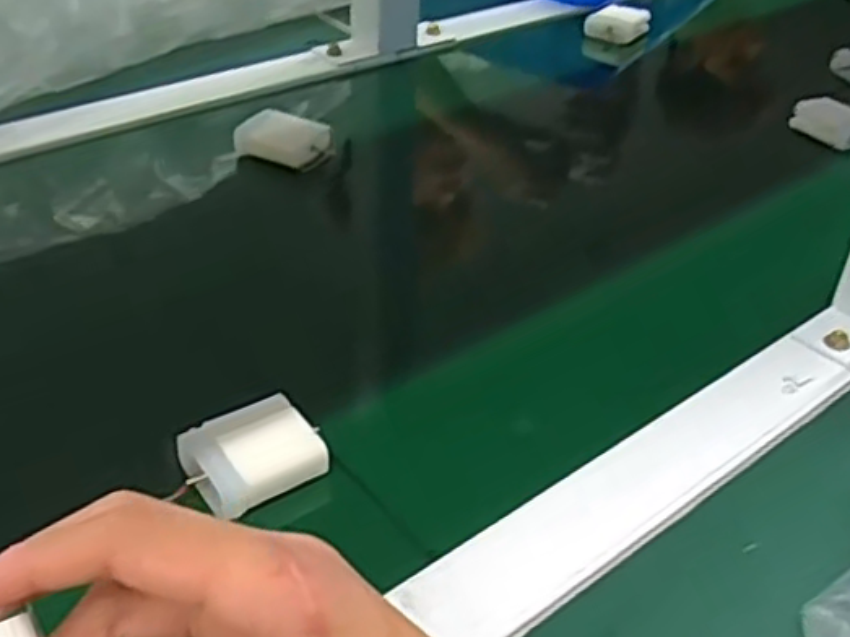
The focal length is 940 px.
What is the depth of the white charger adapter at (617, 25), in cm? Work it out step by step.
Edges: (584, 21), (649, 30)
True size ~ 5.8 cm
Apparent size = sqrt((649 - 584)**2 + (30 - 21)**2) = 66 px
Depth = focal length * true size / apparent size = 940 * 5.8 / 66 = 82.6 cm
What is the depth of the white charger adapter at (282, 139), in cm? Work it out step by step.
Edges: (235, 128), (332, 150)
True size ~ 6.4 cm
Apparent size = sqrt((332 - 235)**2 + (150 - 128)**2) = 99 px
Depth = focal length * true size / apparent size = 940 * 6.4 / 99 = 60.8 cm
